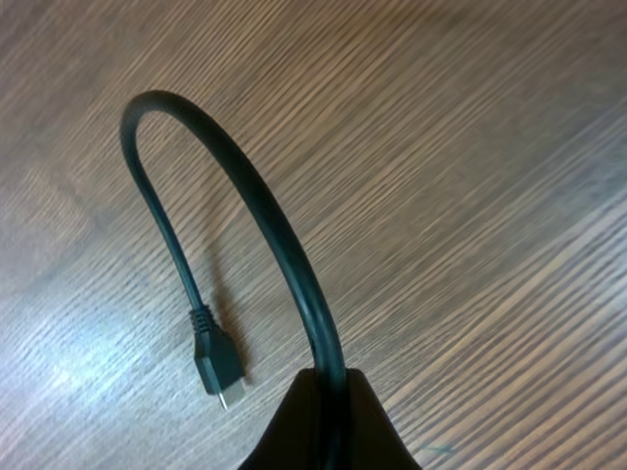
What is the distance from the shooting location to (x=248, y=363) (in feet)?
0.734

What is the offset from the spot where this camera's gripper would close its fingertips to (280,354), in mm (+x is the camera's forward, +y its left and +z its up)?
(126, 21, -27)

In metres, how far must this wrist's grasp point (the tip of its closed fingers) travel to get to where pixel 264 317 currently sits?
0.128

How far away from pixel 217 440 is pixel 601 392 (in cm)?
19.8

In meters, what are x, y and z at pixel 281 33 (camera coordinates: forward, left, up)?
(0.202, 0.015, 0.096)

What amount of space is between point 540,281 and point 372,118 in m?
0.111

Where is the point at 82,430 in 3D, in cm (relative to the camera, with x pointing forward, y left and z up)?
(24.4, 13.0, -11.0)

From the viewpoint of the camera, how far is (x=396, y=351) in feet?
0.692

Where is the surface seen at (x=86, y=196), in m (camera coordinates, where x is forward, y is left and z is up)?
(0.227, 0.119, 0.020)

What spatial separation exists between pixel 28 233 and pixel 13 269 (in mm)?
23

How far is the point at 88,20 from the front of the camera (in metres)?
0.216

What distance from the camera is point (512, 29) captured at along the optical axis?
186mm

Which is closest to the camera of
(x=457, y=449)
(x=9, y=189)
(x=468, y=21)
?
(x=468, y=21)

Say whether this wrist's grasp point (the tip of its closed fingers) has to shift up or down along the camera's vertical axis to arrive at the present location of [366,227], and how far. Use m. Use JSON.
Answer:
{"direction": "up", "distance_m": 0.038}

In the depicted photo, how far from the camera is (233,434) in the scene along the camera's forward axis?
23.0 centimetres

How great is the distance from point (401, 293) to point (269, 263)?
68 mm

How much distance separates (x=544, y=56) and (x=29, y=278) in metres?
0.285

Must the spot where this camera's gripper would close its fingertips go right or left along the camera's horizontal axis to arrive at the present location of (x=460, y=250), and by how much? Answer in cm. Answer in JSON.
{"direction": "right", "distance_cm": 6.7}

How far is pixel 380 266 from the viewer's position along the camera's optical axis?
0.680 ft

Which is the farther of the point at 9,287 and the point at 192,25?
the point at 9,287

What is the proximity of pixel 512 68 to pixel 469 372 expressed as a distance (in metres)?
0.146

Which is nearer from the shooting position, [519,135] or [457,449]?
[519,135]

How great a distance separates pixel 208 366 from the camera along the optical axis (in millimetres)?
212

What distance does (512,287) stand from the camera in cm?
19.9

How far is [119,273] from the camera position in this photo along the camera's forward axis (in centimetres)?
22.9

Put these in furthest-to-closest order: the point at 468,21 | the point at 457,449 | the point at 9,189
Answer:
the point at 9,189, the point at 457,449, the point at 468,21

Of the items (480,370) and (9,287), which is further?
(9,287)
